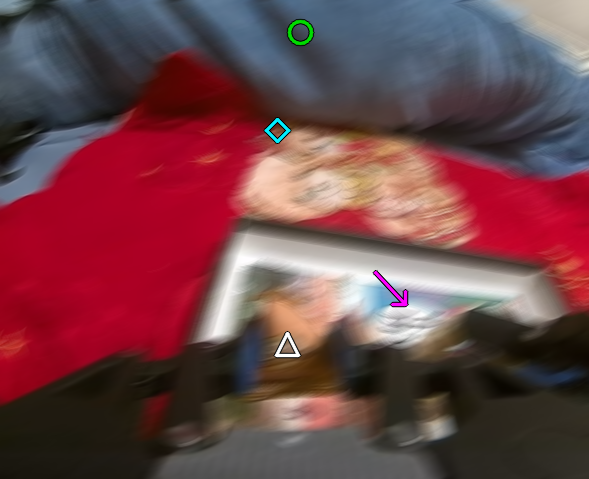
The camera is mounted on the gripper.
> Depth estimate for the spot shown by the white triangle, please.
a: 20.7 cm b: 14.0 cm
b
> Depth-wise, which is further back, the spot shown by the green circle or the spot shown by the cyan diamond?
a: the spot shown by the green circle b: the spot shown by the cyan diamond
b
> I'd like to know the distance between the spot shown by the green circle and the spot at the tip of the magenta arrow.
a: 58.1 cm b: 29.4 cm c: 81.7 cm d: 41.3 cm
d
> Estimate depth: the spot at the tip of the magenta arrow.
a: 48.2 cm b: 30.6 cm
b
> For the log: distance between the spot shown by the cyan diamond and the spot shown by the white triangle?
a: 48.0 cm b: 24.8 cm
a
